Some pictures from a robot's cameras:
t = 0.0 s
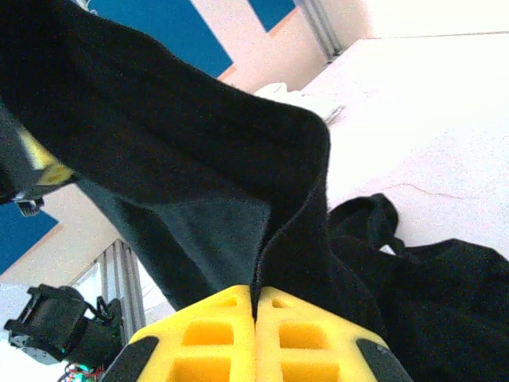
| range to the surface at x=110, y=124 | 12.7 cm |
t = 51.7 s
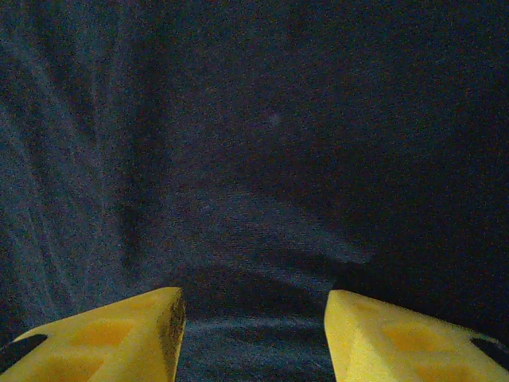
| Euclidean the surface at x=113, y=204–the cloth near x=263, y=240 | 8.0 cm |
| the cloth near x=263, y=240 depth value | 9.9 cm |
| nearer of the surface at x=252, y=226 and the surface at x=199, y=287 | The surface at x=252, y=226 |
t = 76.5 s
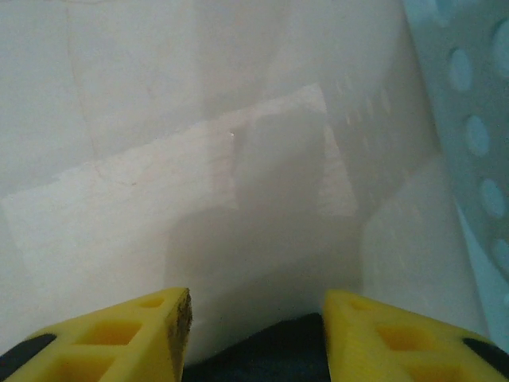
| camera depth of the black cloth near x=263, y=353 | 10.2 cm |
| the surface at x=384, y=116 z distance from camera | 9.3 cm |
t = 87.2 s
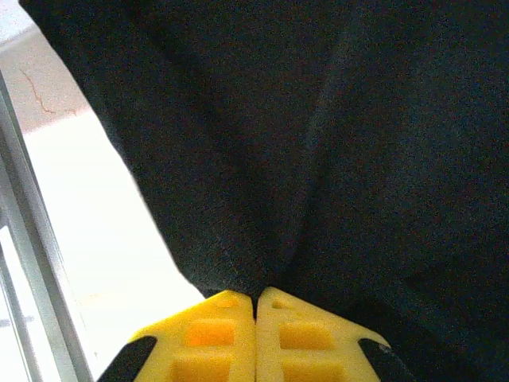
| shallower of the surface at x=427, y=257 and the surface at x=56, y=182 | The surface at x=427, y=257 |
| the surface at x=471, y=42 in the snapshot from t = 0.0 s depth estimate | 48.8 cm |
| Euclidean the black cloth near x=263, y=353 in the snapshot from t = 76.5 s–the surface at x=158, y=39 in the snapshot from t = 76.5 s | 10.5 cm |
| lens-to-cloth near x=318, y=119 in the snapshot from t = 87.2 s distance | 13.3 cm |
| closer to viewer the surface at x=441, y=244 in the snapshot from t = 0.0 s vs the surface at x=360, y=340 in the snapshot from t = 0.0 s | The surface at x=360, y=340 in the snapshot from t = 0.0 s |
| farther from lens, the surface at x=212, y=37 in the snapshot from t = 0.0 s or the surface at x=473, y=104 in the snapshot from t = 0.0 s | The surface at x=212, y=37 in the snapshot from t = 0.0 s |
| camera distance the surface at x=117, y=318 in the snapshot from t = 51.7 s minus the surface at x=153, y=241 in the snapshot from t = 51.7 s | -6.2 cm |
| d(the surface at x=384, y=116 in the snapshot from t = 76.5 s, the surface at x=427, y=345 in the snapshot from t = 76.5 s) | 6.2 cm |
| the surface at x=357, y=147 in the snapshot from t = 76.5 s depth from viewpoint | 9.5 cm |
